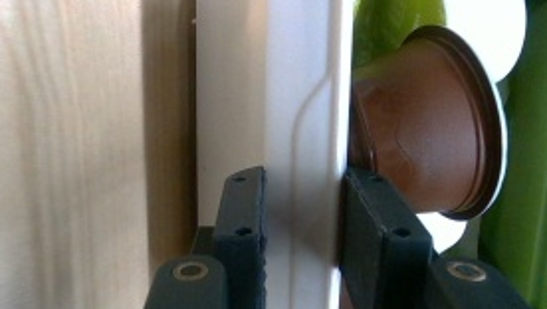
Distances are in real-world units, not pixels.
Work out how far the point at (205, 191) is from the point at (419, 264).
9.5 centimeters.
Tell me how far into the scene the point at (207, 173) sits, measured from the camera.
15.1 centimeters.
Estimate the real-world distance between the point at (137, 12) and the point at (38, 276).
7.6 centimeters.
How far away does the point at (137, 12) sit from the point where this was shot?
12.5 centimeters.
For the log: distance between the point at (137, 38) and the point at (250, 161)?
5.0 centimeters.
